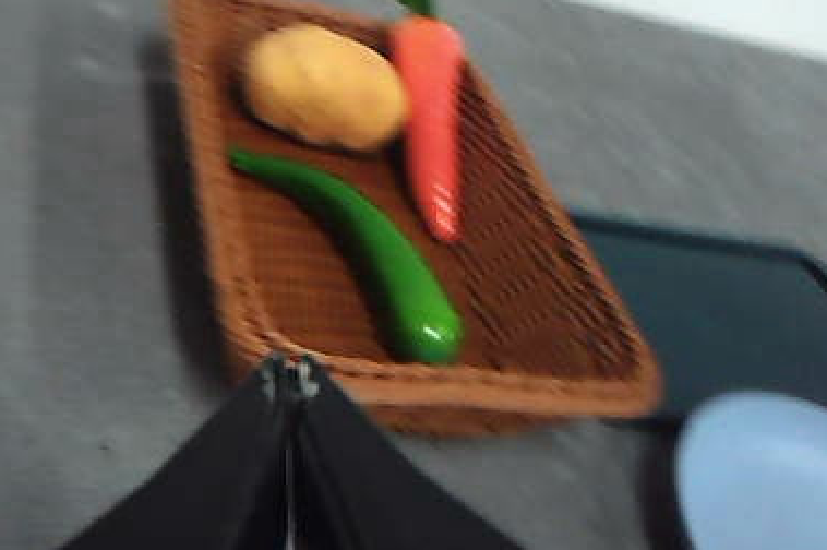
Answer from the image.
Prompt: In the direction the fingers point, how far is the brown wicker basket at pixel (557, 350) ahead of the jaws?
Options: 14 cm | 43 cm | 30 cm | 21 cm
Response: 30 cm

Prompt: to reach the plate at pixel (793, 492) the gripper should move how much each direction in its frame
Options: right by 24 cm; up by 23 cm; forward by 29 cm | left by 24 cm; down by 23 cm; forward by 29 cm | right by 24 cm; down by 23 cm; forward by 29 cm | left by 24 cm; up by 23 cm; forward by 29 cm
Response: right by 24 cm; down by 23 cm; forward by 29 cm

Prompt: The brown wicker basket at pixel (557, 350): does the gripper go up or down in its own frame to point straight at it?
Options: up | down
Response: down

